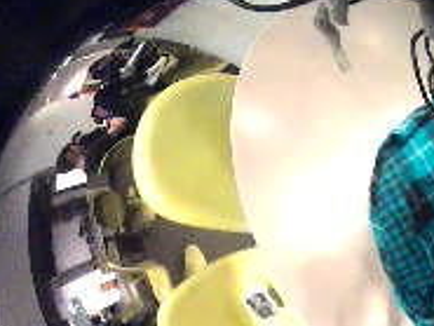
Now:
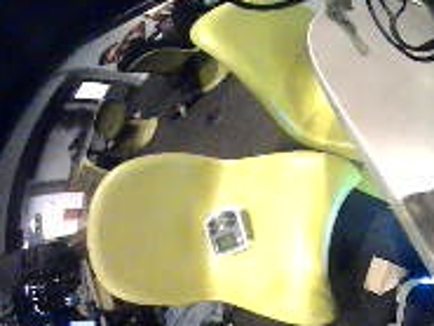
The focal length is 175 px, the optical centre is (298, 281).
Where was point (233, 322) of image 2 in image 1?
out of view
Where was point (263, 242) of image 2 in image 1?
[291, 308]
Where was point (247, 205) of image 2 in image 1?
[269, 282]
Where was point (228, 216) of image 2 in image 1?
[260, 296]
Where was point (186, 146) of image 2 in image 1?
hidden
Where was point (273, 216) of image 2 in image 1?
[291, 289]
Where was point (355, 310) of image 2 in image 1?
hidden
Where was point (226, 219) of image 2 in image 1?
[259, 298]
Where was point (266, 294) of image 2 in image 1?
out of view
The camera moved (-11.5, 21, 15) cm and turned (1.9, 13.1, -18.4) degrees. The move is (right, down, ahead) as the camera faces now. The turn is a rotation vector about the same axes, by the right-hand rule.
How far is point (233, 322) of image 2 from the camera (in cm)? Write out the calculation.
Same point in image 1: out of view, so can't triangulate
Estimated depth ≈ 123.9 cm
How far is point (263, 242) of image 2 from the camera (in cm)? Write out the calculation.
Same point in image 1: (291, 308)
Lens distortion: small
Without the rotation = (291, 308) rotated by (-1.9, -13.1, 18.4) degrees = (241, 305)
Shift in y = 305 - 242 = 63 px
Pixels from centre = 305 - 281 = 24 px
Depth = (focal length · move down - pixels from centre · move ahead) / shift = (175 · 21 - 24 · 15) / 63 = (3675 - 360) / 63 = 3315 / 63 = 52.6 cm
